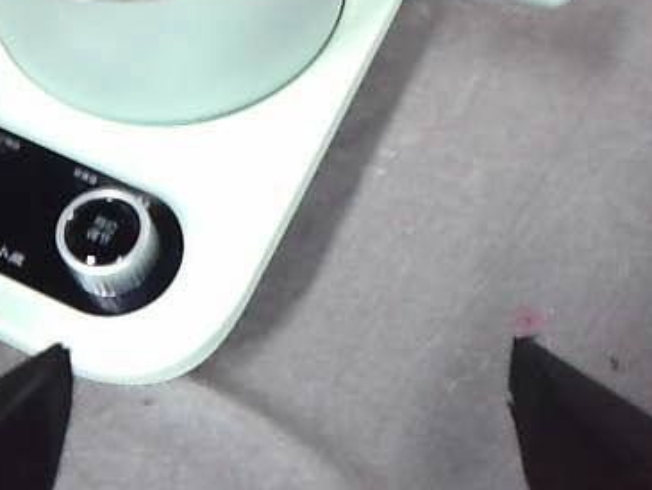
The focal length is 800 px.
- How far away from the viewer does the spot at (186, 36) sit, in millimeters? Use a full sentence.
- From the viewpoint of this photo, the spot at (186, 36) is 263 millimeters away.
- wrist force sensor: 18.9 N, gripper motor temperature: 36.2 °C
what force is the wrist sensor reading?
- the wrist force sensor reads 18.9 N.
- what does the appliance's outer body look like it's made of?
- it looks like smooth plastic.
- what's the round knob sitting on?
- the knob is on a black panel on the pale mint-white appliance.
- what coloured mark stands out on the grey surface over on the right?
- a small pinkish-red spot
